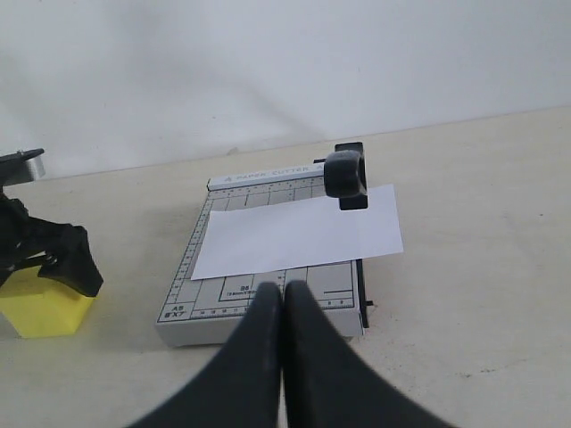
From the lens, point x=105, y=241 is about 23 inches away.
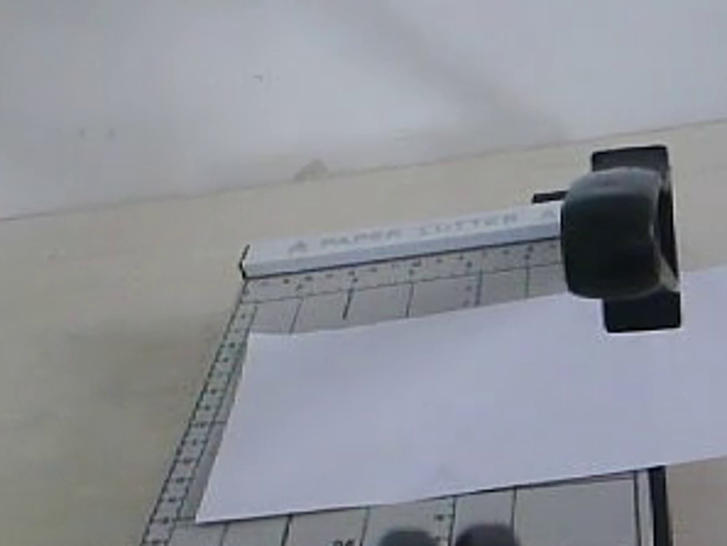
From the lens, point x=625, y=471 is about 16 inches away.
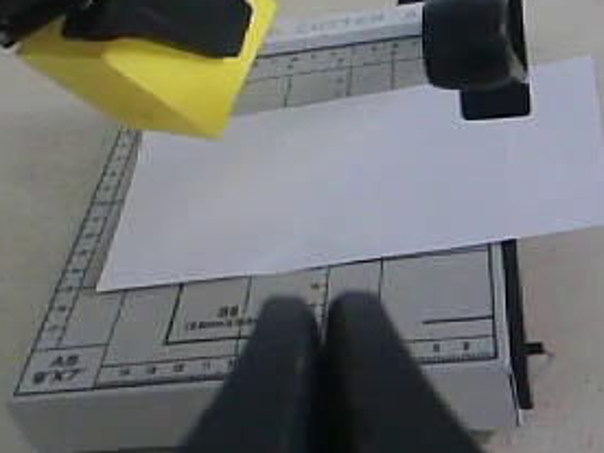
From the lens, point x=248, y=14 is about 16 inches away.
